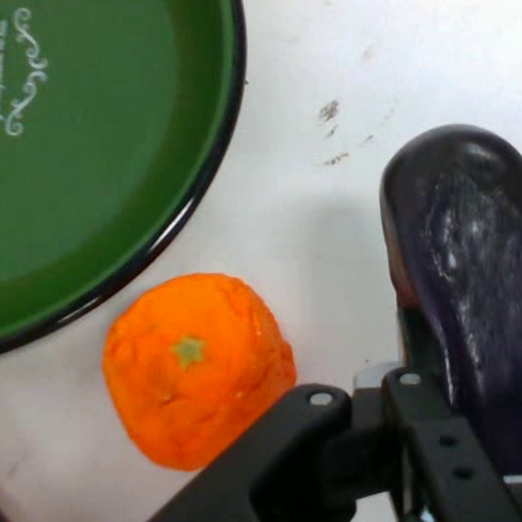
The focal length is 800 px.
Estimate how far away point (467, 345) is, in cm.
17.5
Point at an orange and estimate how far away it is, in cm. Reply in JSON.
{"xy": [196, 368], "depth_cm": 23.7}
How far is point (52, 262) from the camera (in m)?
0.286
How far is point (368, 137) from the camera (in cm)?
30.8
